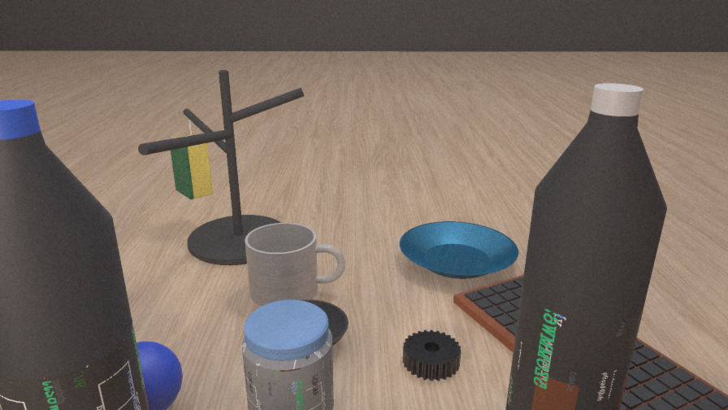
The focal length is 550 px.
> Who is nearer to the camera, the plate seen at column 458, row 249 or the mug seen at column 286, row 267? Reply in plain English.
That's the mug.
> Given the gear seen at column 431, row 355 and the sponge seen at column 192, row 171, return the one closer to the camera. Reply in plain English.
The gear is the nearer one.
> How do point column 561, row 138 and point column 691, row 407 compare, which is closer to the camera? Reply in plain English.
Point column 691, row 407 is the nearer one.
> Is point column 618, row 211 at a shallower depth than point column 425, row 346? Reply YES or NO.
YES.
